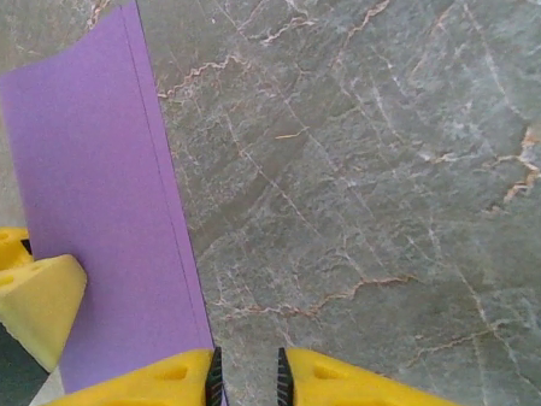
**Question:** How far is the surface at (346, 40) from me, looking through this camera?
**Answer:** 10.1 cm

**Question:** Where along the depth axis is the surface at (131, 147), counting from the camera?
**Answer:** 16.1 cm

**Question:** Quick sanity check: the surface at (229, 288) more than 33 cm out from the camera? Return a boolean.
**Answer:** False

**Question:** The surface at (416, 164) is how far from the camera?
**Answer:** 9.6 cm

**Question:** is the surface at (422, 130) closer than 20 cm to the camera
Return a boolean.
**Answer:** True

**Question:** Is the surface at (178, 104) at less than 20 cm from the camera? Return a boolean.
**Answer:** True

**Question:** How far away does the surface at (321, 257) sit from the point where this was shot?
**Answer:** 11.7 cm

